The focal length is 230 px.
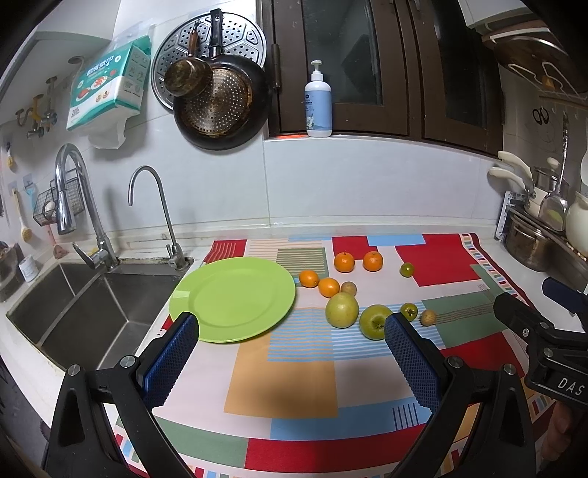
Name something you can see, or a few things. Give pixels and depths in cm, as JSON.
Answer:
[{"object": "patchwork cloth", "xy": [287, 370], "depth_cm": 25.4}, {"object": "soap bottle", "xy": [318, 106], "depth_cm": 42.0}, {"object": "green apple", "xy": [374, 322], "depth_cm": 27.1}, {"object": "empty green plate", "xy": [235, 298], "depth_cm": 37.7}, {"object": "wall", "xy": [208, 184], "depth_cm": 50.9}, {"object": "yellow-green pear", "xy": [341, 310], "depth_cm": 29.6}]

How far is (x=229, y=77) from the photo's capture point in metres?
0.343

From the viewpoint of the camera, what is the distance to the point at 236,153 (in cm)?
47.2

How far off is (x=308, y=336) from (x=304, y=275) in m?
0.122

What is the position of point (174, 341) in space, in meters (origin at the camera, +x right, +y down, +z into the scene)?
(-0.049, 0.038, 0.080)

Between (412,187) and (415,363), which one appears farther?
(412,187)

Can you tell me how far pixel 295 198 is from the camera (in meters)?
0.523

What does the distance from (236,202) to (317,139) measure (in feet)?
0.796

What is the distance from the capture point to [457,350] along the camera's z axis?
23.8 centimetres

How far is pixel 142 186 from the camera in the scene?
20.07 inches

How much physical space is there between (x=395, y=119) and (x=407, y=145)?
96 mm

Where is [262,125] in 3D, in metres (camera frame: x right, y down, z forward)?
(-0.062, -0.269, 0.433)

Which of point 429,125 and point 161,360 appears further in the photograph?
point 429,125

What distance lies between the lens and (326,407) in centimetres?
20.5

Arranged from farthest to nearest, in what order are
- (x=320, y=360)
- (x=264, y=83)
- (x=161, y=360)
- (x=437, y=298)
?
(x=264, y=83) > (x=437, y=298) > (x=320, y=360) > (x=161, y=360)

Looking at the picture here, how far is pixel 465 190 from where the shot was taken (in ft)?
1.566

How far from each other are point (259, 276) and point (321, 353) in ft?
0.652

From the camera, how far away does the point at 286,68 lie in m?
0.421
